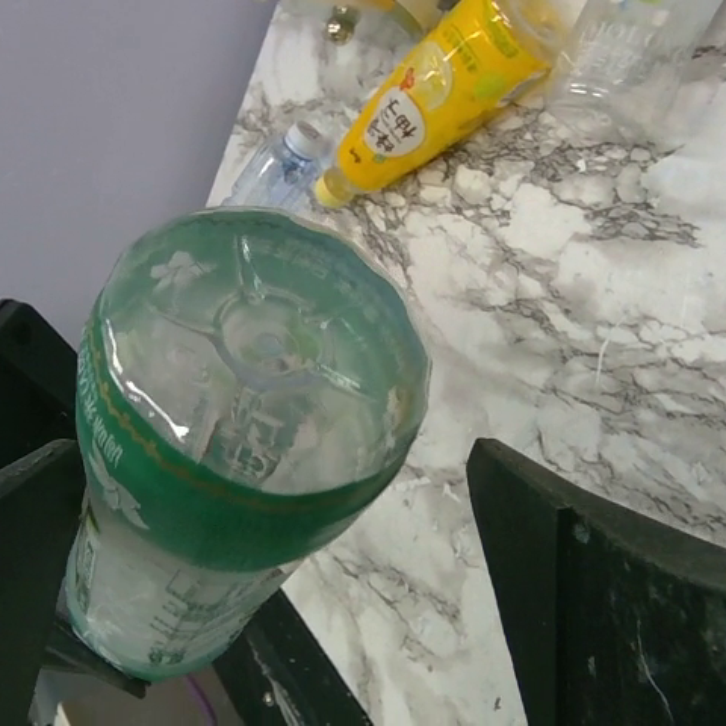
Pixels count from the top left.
Q: If the wrist rolled 180 degrees so the camera is upside down, would the green-tinted bottle at (256, 366) show up to the right or left of the yellow bottle at (478, 61)?
A: right
Q: A mislabeled point sits on the yellow bottle at (478, 61) although it was supposed to mark the green-tinted bottle at (256, 366). Is the mistake an offset to the left or right?
A: right
Q: With only the camera's flash lighting them and equally reflective surfaces, which should I tell someone will look dimmer, the green-tinted bottle at (256, 366) or the yellow bottle at (478, 61)?
A: the yellow bottle
